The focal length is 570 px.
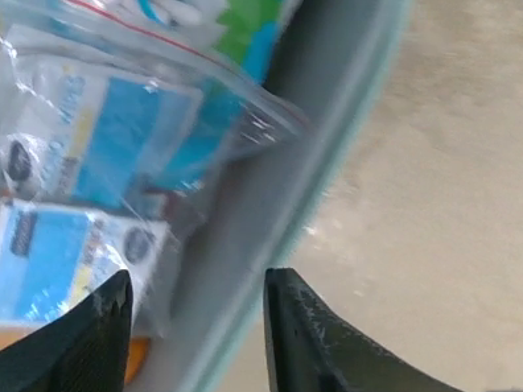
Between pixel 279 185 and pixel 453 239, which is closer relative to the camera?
pixel 279 185

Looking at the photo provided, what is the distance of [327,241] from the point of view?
263 mm

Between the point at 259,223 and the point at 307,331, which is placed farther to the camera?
the point at 259,223

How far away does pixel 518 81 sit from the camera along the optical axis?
240 millimetres

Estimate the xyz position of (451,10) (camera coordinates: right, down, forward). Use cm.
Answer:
(7.3, -7.2, 22.2)

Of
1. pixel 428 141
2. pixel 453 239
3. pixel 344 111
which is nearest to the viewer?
pixel 344 111

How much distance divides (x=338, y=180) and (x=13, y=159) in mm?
139

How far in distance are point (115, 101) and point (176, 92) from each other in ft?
0.055

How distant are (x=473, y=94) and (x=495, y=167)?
0.039 metres

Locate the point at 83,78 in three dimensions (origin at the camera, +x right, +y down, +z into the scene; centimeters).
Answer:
(-4.7, -3.1, 14.8)

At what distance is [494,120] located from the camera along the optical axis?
0.812 feet

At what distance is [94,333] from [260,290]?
0.071m

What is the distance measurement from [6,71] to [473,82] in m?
0.180

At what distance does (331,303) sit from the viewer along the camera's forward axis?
0.919 ft

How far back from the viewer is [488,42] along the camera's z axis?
23.0 centimetres

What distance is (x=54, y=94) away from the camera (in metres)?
0.149

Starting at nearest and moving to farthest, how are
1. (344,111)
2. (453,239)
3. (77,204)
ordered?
(344,111) → (77,204) → (453,239)

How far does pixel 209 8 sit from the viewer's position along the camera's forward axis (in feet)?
0.486

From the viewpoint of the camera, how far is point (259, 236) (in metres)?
0.162

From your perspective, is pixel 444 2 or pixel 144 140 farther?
pixel 444 2

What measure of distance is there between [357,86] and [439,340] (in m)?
0.204

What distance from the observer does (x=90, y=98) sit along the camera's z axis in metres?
0.150

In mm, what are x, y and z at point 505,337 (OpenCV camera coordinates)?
(130, 76, 310)
